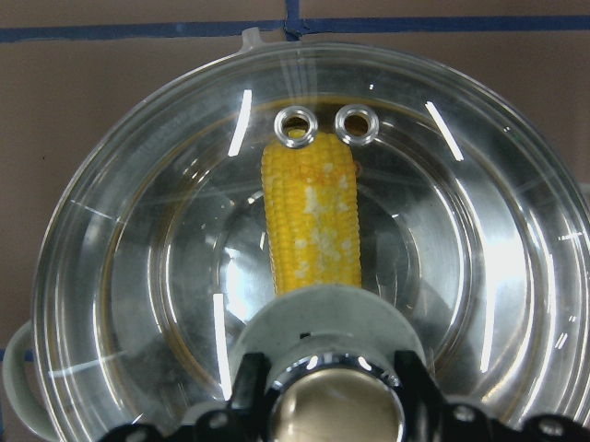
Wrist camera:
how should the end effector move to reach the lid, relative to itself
right 8.8 centimetres, up 4.8 centimetres, forward 8.9 centimetres
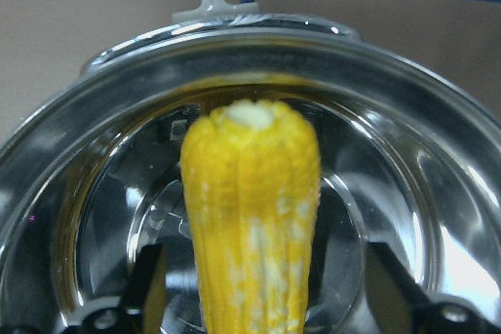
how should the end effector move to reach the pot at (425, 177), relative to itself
right 7.9 centimetres, up 1.6 centimetres, forward 5.3 centimetres
